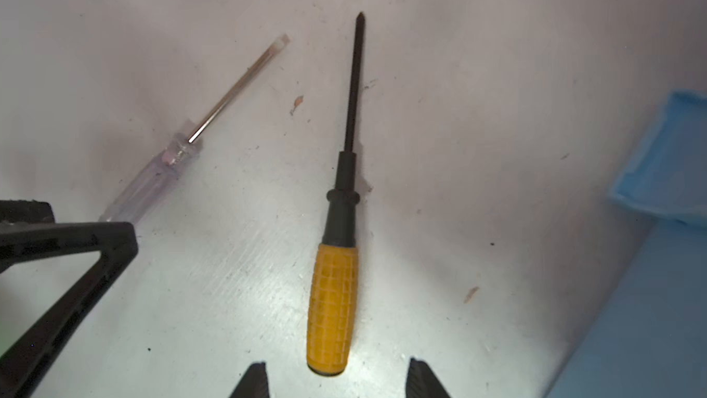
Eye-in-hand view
**What is the forward (approach-axis) distance from the jaw tips to the yellow-handled screwdriver @ (334, 304)?**
The approach-axis offset between the TCP and the yellow-handled screwdriver @ (334, 304) is 55 mm.

